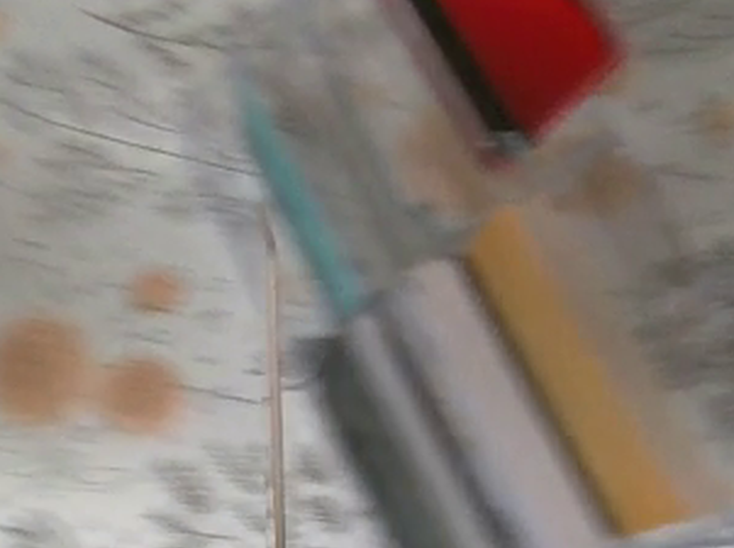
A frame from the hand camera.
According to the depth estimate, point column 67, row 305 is 341 millimeters from the camera.
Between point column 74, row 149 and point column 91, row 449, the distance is 114 millimeters.
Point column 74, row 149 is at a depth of 357 millimeters.
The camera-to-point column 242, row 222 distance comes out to 345 millimeters.
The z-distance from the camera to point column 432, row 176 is 345 millimeters.
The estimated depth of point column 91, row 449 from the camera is 326 millimeters.
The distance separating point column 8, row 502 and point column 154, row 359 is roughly 73 millimeters.
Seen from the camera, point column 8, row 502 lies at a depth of 323 millimeters.
